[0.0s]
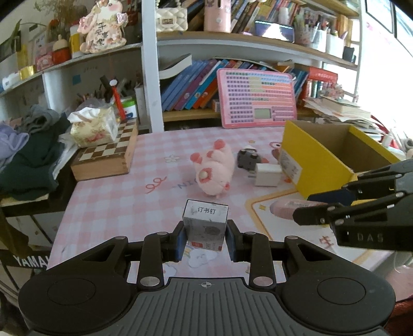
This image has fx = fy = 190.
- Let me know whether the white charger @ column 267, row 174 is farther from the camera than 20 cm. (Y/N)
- Y
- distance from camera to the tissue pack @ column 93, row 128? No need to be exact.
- Approx. 41 cm
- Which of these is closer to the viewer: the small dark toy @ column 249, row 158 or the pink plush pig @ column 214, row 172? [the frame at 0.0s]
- The pink plush pig
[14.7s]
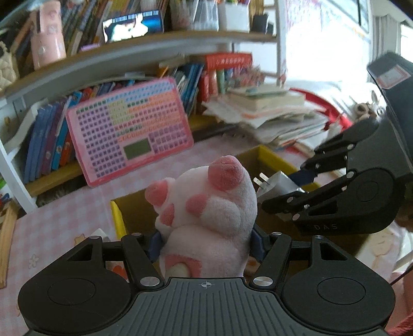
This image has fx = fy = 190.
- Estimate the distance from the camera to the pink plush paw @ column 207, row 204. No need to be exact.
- Approx. 11 cm
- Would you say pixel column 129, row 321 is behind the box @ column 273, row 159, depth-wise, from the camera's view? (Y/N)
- N
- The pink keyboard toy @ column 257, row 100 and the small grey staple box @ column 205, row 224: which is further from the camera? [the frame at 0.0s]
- The pink keyboard toy
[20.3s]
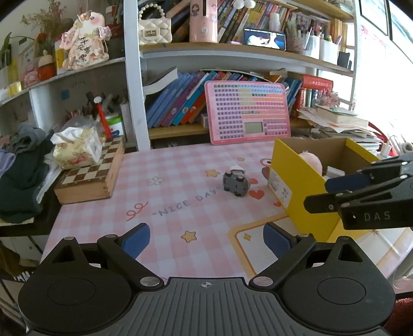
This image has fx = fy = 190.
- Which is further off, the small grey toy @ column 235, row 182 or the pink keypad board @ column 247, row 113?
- The pink keypad board
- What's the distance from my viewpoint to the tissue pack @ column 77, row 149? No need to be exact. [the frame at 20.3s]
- Approx. 39 cm
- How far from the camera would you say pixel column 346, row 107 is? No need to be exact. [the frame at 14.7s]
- Approx. 112 cm
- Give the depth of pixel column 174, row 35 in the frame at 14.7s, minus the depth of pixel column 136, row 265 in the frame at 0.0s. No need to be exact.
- 15 cm
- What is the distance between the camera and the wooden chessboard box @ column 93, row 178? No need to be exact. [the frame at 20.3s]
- Approx. 39 cm
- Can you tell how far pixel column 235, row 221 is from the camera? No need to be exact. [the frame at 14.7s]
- Approx. 11 cm
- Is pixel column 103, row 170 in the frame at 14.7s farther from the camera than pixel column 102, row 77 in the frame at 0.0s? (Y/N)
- N
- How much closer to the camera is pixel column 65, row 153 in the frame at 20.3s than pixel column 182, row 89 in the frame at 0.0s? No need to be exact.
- 27 cm
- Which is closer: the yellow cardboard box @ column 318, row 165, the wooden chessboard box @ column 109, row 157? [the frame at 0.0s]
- The yellow cardboard box
